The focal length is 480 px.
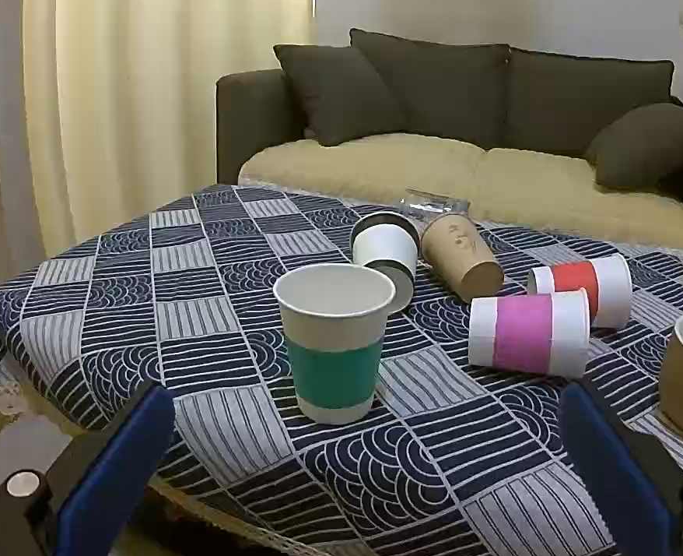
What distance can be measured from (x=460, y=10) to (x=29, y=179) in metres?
1.430

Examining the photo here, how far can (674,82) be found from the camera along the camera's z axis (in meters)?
1.244

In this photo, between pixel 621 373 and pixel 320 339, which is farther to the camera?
pixel 621 373

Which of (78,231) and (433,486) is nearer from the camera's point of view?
(433,486)

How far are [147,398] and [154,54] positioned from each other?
4.276 ft

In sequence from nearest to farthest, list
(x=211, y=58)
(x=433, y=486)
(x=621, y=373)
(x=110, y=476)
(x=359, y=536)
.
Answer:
(x=110, y=476) → (x=433, y=486) → (x=359, y=536) → (x=621, y=373) → (x=211, y=58)

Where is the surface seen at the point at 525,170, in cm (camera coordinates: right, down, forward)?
(46.9, -27.1, 113.5)

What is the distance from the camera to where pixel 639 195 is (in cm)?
93.8

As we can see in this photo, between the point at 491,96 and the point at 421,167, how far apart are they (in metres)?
0.500

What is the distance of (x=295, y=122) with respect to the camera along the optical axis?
132.5 centimetres

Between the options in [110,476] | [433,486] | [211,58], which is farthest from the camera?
[211,58]

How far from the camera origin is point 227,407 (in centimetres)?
32.8

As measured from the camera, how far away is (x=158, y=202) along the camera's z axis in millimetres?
1306

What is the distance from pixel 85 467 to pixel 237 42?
1.633m

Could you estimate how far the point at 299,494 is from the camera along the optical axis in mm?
302

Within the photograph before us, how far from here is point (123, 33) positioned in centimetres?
101.9

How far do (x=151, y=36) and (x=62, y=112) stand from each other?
34.8 cm

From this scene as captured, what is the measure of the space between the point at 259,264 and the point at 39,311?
0.856 ft

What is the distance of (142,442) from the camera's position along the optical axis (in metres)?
0.097

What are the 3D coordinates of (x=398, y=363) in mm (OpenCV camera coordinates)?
(46, 70, 384)

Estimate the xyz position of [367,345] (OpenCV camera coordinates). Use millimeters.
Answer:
(16, 41, 290)

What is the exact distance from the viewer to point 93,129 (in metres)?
1.034

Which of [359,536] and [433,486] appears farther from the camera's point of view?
[359,536]
